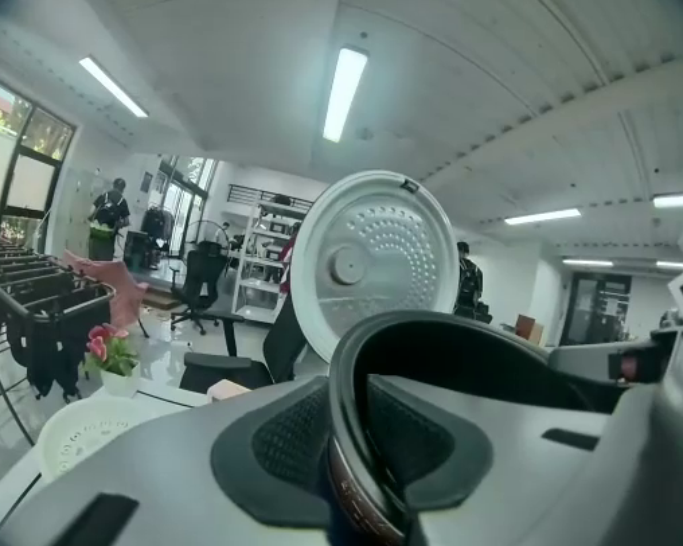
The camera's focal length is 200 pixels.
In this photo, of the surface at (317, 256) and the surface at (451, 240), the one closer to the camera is the surface at (317, 256).
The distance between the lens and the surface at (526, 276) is 373 cm.
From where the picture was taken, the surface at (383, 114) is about 191 cm away.
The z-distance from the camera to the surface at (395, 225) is 27 cm.
